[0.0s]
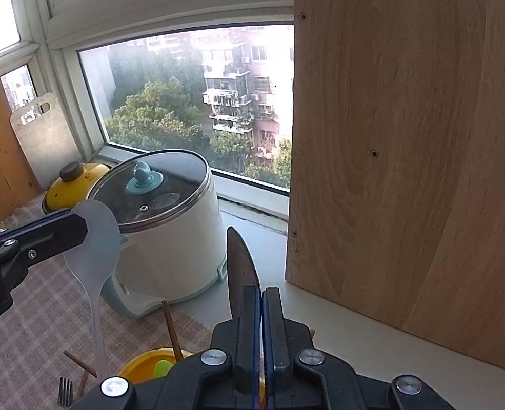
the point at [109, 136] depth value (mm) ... 805
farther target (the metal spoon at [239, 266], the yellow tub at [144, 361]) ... yellow tub
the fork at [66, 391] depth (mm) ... 299
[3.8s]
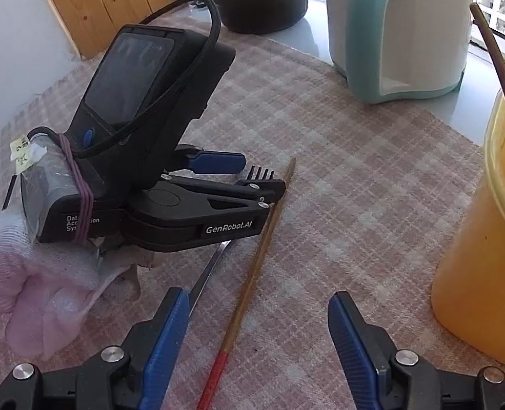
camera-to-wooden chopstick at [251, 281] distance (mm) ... 223
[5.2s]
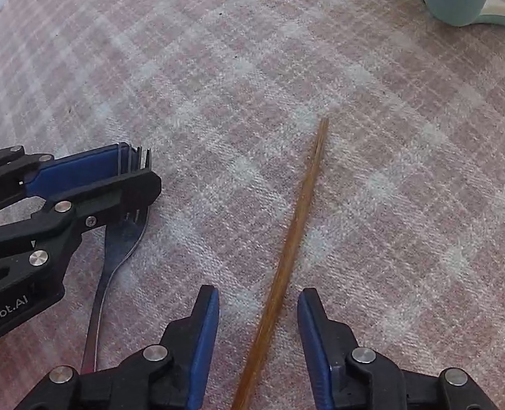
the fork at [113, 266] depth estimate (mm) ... 150
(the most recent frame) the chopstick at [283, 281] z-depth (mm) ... 128
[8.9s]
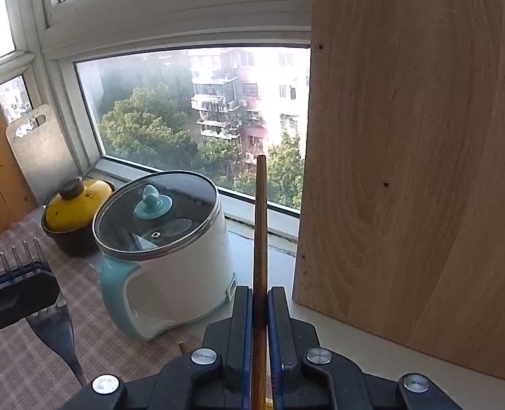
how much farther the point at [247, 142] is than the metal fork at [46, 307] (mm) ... 400
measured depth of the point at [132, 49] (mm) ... 484
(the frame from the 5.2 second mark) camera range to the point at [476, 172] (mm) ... 121
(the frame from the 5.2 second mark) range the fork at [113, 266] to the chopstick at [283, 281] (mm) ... 87
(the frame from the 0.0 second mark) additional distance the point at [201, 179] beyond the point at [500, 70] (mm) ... 201
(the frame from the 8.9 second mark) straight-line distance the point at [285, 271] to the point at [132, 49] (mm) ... 464
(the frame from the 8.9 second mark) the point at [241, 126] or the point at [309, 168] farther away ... point at [241, 126]
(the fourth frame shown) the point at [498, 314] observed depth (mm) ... 253
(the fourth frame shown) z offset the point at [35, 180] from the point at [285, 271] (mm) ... 189
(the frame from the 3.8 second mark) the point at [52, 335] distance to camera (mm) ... 148
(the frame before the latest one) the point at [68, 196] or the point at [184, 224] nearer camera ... point at [68, 196]
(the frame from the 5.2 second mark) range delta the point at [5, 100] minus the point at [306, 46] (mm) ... 63
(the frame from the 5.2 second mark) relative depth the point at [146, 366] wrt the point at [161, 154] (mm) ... -91
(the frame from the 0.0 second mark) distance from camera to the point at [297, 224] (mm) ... 370
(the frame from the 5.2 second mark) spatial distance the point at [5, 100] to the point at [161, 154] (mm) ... 210
